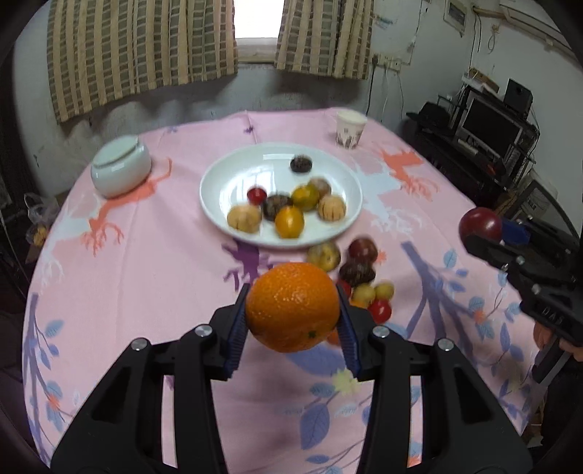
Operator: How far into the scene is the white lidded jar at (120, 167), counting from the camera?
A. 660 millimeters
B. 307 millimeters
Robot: B
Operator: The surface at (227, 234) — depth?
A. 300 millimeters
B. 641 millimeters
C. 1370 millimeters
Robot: A
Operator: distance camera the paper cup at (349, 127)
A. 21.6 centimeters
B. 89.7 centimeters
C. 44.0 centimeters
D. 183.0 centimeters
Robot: C
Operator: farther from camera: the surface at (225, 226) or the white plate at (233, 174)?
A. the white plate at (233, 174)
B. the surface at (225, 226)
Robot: A
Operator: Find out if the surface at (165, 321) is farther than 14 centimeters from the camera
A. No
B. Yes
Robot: B
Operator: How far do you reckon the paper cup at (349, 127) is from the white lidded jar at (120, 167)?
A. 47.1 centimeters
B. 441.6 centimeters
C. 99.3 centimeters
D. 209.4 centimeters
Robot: A
